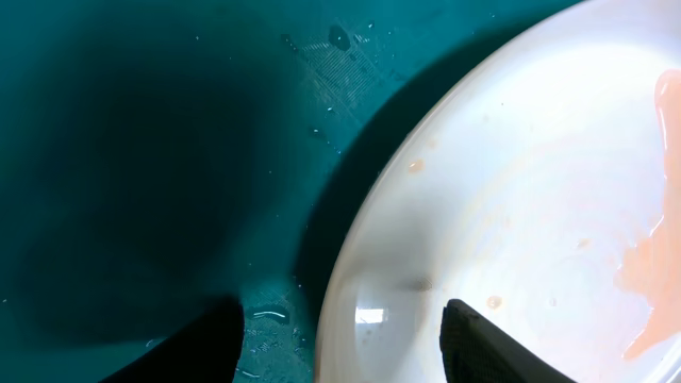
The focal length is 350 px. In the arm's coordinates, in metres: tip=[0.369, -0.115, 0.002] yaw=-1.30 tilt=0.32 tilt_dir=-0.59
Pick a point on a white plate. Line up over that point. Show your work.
White plate: at (516, 198)
Spot straight below the gripper: (336, 309)
Gap right in the picture ≈ 0.057 m
Gap up in the picture ≈ 0.029 m
Picture right, in the arm's axes = (cos(yaw), sin(yaw)) = (cos(-1.30), sin(-1.30)) = (0.267, -0.964)
Picture up, in the arm's axes = (-sin(yaw), cos(yaw)) = (0.964, 0.267)
Move = gap right × picture right + gap up × picture up = 0.057 × (0.267, -0.964) + 0.029 × (0.964, 0.267) = (0.043, -0.047) m
New position = tip + move = (0.369, -0.115) + (0.043, -0.047) = (0.412, -0.162) m
Length of the move = √(0.043² + (-0.047)²) = 0.064 m
Lined up to begin with (within 0.02 m)? 0.064 ≥ 0.02, so no
